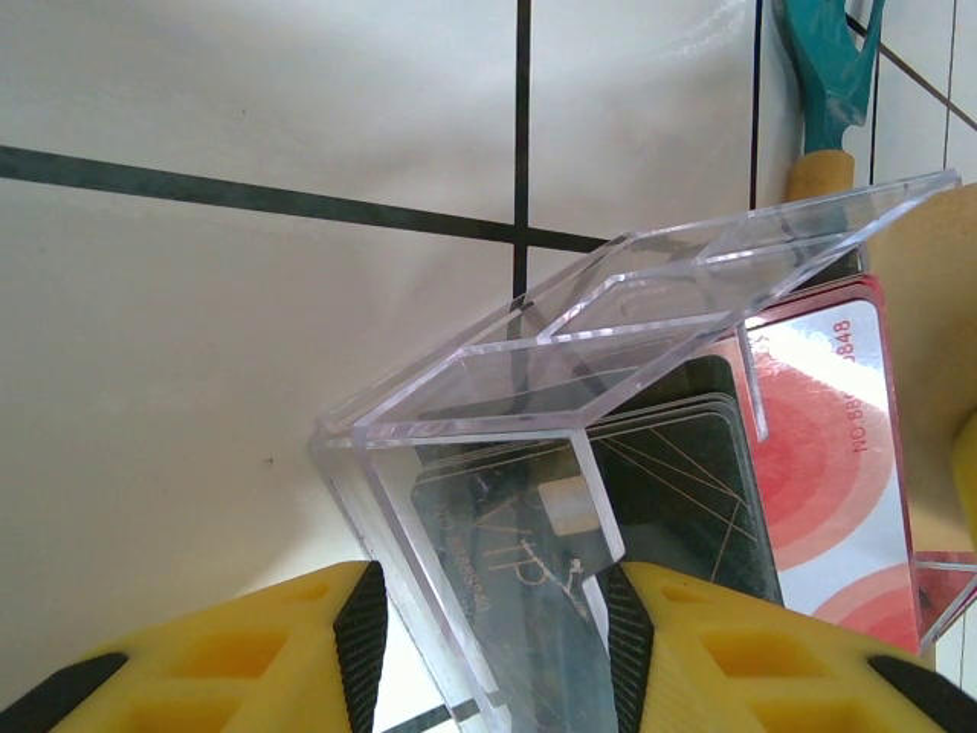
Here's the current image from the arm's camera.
Starting from the current fingertip position, how should the arm move in the gripper frame to reach the glossy red card near (825,443)? Answer in mm. Roughly is fine. Right 62 mm, up 11 mm, forward 25 mm.
